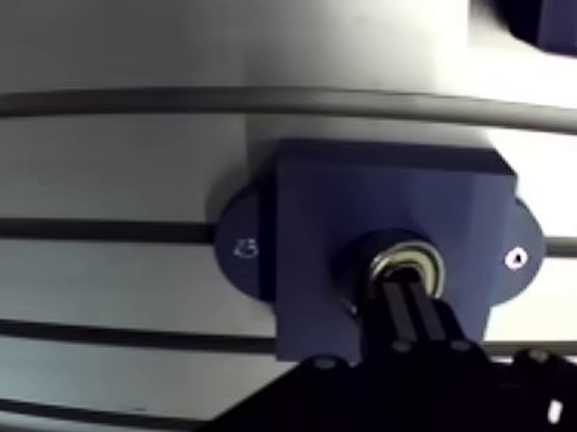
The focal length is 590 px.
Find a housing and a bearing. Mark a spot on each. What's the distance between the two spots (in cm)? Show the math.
Housing: at (385, 201), depth ≈ 18.0 cm
Bearing: at (401, 261), depth ≈ 17.8 cm
Gap across the image ≈ 1.9 cm
Depth gap = 18.0 - 17.8 = 0.2 cm
Total distance = √(gap across the image² + depth gap²) = √(1.9² + 0.2²) = 1.9 cm
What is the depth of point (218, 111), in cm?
19.3
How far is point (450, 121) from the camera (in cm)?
19.5
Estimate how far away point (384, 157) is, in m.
0.183
